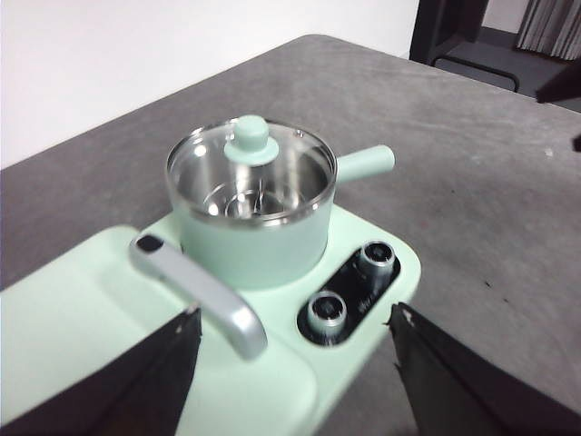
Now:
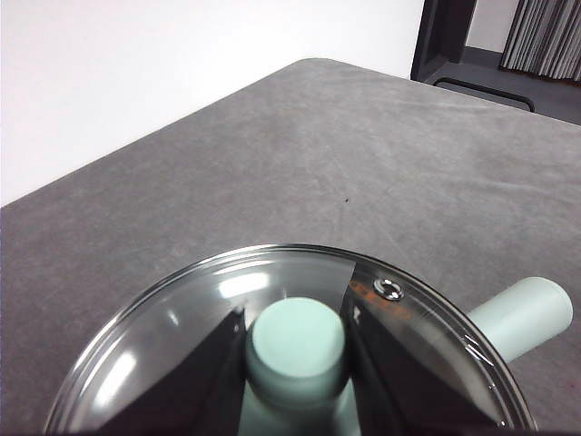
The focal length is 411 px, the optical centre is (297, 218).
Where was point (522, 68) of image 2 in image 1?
[535, 49]
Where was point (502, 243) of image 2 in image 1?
[412, 158]
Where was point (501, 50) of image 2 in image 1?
[516, 31]
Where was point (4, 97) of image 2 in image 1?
[104, 54]
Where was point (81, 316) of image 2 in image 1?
[153, 180]
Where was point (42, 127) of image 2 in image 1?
[124, 75]
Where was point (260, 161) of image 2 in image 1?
[263, 105]
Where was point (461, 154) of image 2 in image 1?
[405, 106]
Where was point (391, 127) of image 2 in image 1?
[361, 86]
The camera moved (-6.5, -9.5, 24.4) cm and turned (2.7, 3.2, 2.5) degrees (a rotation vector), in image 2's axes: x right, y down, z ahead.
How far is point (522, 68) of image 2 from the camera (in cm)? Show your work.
In image 1: (535, 49)
Lens distortion: small
Without the rotation = (535, 49) rotated by (-2.7, -3.2, -2.5) degrees = (495, 67)
Shift in x = 495 − 522 = -27 px
Pixels from centre = 495 − 297 = 198 px
Depth = (focal length × move right − pixels from centre × move ahead) ÷ shift = (411 × (-6.5) − 198 × 24.4) ÷ (-27) = (-2671.5 − 4831.2) ÷ (-27) = -7502.7 ÷ (-27) = 277.9 cm
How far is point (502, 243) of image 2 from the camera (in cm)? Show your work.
In image 1: (412, 158)
Lens distortion: small
Without the rotation = (412, 158) rotated by (-2.7, -3.2, -2.5) degrees = (385, 174)
Shift in x = 385 − 502 = -117 px
Pixels from centre = 385 − 297 = 88 px
Depth = (focal length × move right − pixels from centre × move ahead) ÷ shift = (411 × (-6.5) − 88 × 24.4) ÷ (-117) = (-2671.5 − 2147.2) ÷ (-117) = -4818.7 ÷ (-117) = 41.2 cm
